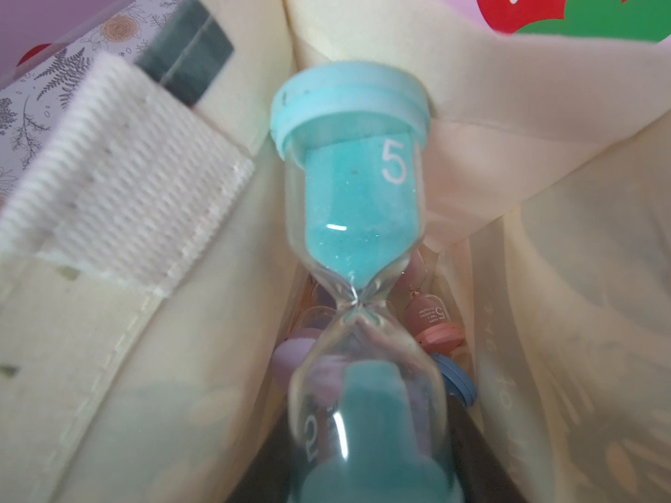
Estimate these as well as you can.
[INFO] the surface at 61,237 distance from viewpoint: 5.9 centimeters
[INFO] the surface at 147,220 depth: 6.7 centimeters
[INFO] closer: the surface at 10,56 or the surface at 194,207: The surface at 194,207
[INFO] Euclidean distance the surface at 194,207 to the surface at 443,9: 7.1 centimeters
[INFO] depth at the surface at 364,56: 8.3 centimeters
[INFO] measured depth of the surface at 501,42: 6.8 centimeters
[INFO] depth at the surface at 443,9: 6.8 centimeters
